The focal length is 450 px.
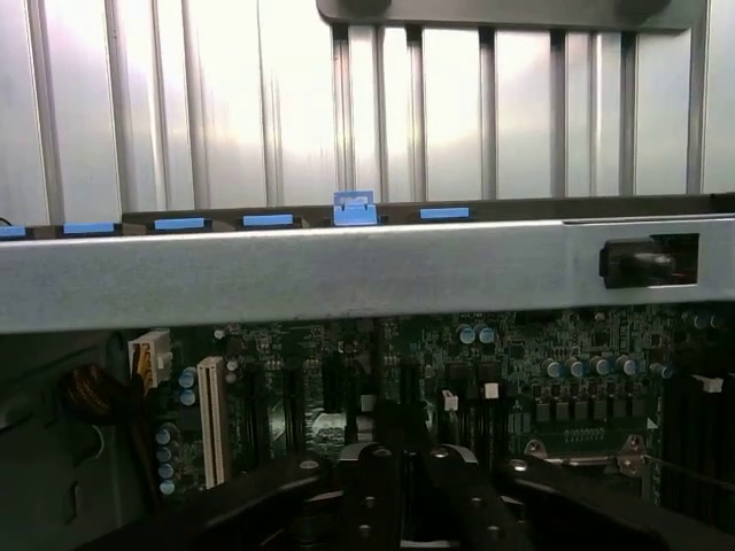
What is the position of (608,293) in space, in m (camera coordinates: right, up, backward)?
(0.047, -0.002, -0.087)

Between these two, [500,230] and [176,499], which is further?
[176,499]

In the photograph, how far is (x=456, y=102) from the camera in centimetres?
24.6

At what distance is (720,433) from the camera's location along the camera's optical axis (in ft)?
0.81

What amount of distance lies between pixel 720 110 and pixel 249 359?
29.4 cm

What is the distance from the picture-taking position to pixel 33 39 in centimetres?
23.4

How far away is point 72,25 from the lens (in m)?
0.23

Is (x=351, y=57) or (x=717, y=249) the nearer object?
(x=717, y=249)

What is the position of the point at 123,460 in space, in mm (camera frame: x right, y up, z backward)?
(-119, -88, -219)

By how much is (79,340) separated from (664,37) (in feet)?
1.09

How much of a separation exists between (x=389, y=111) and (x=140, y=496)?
24.2 centimetres

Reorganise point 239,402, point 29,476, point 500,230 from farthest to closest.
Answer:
point 239,402 > point 29,476 > point 500,230

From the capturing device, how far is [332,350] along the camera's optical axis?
0.781 feet

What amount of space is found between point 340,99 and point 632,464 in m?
0.26

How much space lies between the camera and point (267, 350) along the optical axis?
23.7 cm

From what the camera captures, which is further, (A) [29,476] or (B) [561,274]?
(A) [29,476]

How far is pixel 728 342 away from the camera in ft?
0.80

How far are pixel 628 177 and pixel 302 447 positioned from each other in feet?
0.77

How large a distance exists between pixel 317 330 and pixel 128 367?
0.10 meters

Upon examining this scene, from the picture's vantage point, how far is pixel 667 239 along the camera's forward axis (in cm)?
8.7

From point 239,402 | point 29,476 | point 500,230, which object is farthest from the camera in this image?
point 239,402

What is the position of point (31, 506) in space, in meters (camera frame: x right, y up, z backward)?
(-0.119, -0.080, -0.159)

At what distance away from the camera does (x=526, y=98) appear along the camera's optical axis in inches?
9.74
